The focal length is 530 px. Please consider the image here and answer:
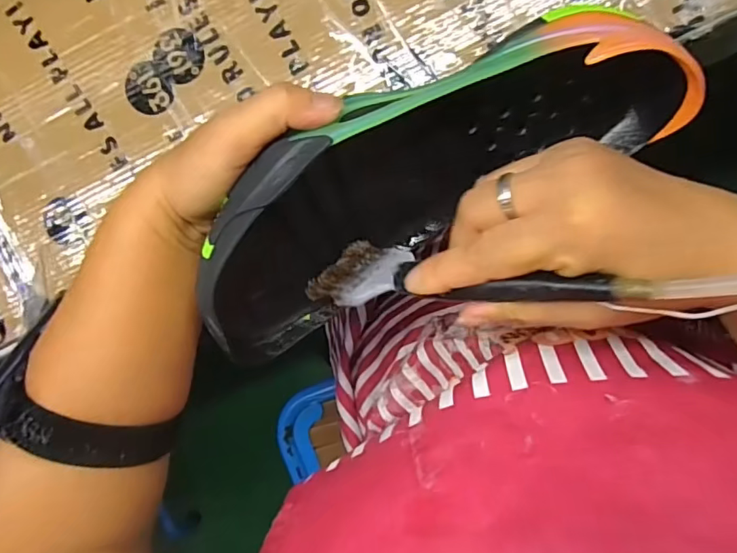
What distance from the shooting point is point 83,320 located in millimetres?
255

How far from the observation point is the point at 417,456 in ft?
0.725

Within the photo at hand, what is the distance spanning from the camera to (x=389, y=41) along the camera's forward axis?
338 mm

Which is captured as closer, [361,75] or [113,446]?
[113,446]

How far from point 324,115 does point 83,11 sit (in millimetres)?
230

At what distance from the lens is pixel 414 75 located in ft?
1.103

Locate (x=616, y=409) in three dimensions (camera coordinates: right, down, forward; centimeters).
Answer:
(9.7, 5.2, 20.9)

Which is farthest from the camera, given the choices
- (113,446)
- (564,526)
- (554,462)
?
(113,446)

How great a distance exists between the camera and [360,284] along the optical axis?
0.271 metres

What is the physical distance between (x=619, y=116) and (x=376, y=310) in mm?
229

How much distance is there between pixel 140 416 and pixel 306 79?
0.737ft

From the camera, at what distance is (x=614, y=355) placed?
243mm

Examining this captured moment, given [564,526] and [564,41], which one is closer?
[564,526]

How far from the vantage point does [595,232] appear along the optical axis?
185 mm

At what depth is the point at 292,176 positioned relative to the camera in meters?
0.233

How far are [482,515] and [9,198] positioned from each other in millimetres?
375

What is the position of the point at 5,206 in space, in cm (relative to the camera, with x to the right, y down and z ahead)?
(-25.6, -4.9, 37.6)

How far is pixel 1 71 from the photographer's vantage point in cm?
36.2

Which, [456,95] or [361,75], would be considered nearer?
[456,95]

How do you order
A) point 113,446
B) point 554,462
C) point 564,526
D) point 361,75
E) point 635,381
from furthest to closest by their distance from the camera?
point 361,75, point 113,446, point 635,381, point 554,462, point 564,526

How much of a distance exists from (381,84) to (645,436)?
9.81 inches

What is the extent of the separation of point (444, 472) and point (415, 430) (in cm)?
3.2

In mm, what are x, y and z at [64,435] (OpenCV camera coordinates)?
(-139, 73, 244)
